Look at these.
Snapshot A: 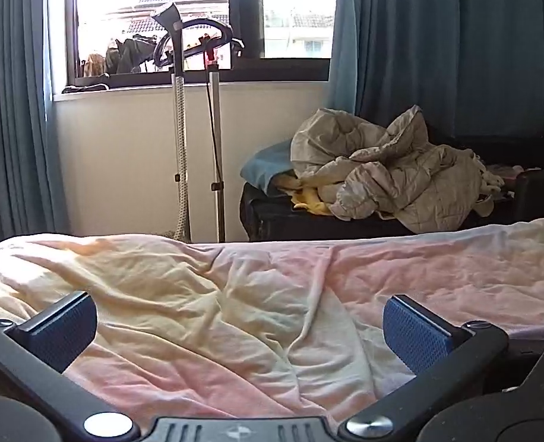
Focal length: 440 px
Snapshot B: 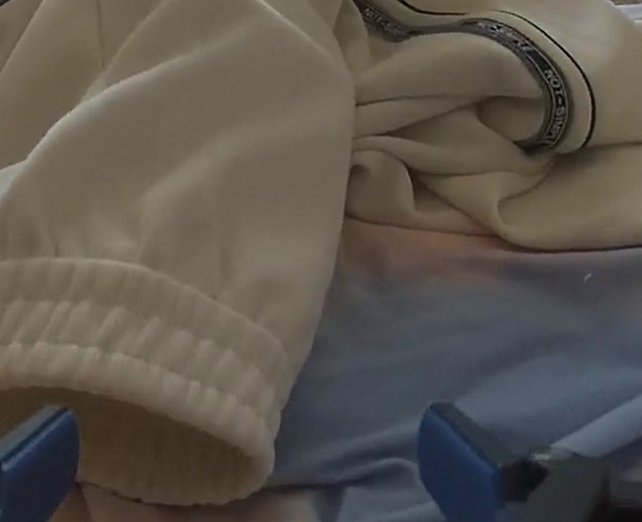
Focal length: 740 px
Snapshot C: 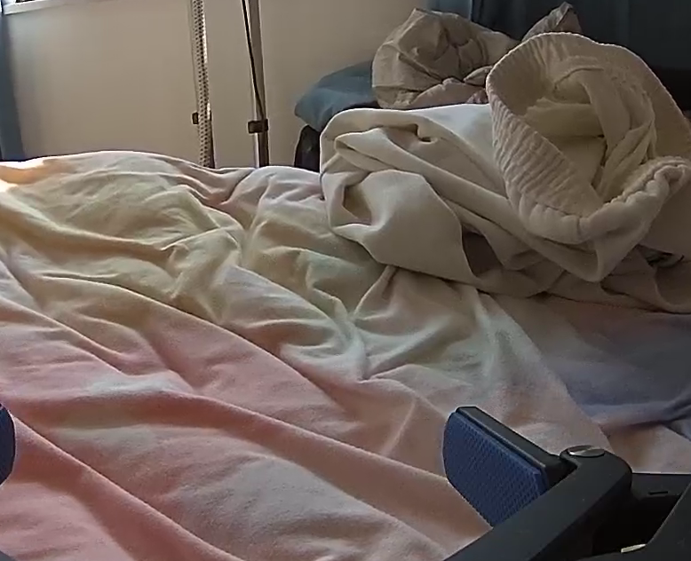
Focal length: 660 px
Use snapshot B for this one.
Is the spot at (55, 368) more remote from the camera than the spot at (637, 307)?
No.
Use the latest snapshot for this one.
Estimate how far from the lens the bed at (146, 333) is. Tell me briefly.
Maybe 0.38 m.
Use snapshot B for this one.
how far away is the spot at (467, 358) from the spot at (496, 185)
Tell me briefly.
Around 0.09 m.
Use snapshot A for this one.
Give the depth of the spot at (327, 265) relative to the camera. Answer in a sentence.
I'd say 0.66 m.
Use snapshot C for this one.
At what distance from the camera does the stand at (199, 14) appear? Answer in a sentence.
I'd say 1.30 m.
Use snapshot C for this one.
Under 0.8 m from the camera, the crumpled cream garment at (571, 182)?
Yes.
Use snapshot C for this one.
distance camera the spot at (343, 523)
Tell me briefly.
Estimated at 0.25 m.
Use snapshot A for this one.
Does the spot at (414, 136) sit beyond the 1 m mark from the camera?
Yes.
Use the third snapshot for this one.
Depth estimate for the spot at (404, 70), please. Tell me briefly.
Approximately 1.40 m.
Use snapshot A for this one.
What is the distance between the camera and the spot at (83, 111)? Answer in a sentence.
It's 1.71 m away.
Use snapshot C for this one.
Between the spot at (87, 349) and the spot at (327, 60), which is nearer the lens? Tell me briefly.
Closer: the spot at (87, 349)
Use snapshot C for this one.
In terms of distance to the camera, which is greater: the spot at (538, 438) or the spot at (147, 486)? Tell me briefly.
Looks like the spot at (538, 438).
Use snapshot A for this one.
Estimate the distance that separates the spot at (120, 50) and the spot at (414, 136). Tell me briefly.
About 1.36 m apart.
